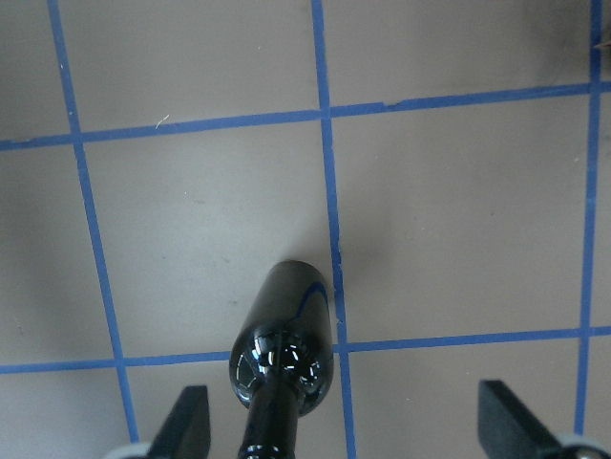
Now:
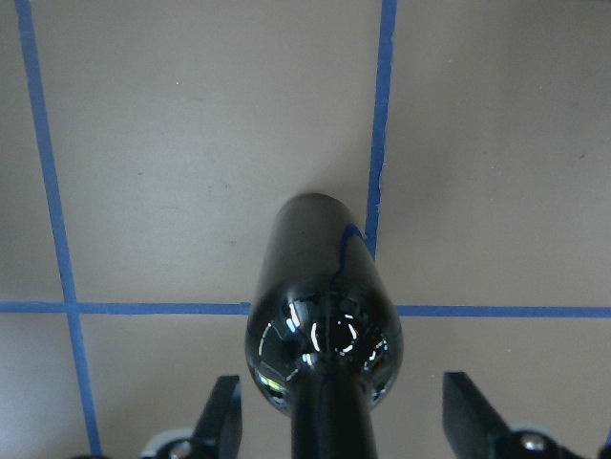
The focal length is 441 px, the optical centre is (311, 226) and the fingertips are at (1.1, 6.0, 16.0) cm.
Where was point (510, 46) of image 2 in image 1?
[419, 142]
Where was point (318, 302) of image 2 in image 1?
[273, 338]
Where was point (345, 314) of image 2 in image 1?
[290, 345]
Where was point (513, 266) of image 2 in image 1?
[455, 303]
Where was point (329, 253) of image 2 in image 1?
[284, 305]
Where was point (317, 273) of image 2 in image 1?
[274, 318]
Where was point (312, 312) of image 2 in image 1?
[269, 344]
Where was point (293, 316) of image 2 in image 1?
[257, 347]
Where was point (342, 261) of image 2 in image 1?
[300, 309]
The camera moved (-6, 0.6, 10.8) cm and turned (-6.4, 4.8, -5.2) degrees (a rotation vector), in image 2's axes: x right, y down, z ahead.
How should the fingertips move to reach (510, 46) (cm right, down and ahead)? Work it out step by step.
Match in image 1: (419, 142)
Lens distortion: small
Without the rotation = (419, 142) rotated by (6.4, -4.8, 5.2) degrees = (392, 100)
Parallax in x = 392 − 510 = -118 px
Pixels from centre = 392 − 311 = 81 px
Depth = (focal length × move right − pixels from centre × move ahead) / parallax = (441 × (-6) − 81 × 10.8) / (-118) = (-2646 − 874.8) / (-118) = -3520.8 / (-118) = 29.8 cm
Right of the camera = (x − centre x) × depth / focal length = (510 − 311) × 29.8 / 441 = 13.4 cm
Down from the camera = (y − centre y) × depth / focal length = (46 − 226) × 29.8 / 441 = -12.2 cm
Offset = (right, down, depth) − fingertips = (13.4, -12.2, 29.8) − (1.1, 6.0, 16.0) = (12.3, -18.2, 13.8) cm
Between the fingers? no
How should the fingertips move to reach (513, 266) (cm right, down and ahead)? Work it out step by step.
Match in image 1: (455, 303)
Lens distortion: small
Without the rotation = (455, 303) rotated by (6.4, -4.8, 5.2) degrees = (408, 262)
Parallax in x = 408 − 513 = -105 px
Pixels from centre = 408 − 311 = 97 px
Depth = (focal length × move right − pixels from centre × move ahead) / parallax = (441 × (-6) − 97 × 10.8) / (-105) = (-2646 − 1047.6) / (-105) = -3693.6 / (-105) = 35.2 cm
Right of the camera = (x − centre x) × depth / focal length = (513 − 311) × 35.2 / 441 = 16.1 cm
Down from the camera = (y − centre y) × depth / focal length = (266 − 226) × 35.2 / 441 = 3.2 cm
Offset = (right, down, depth) − fingertips = (16.1, 3.2, 35.2) − (1.1, 6.0, 16.0) = (15.0, -2.8, 19.2) cm
Between the fingers? no
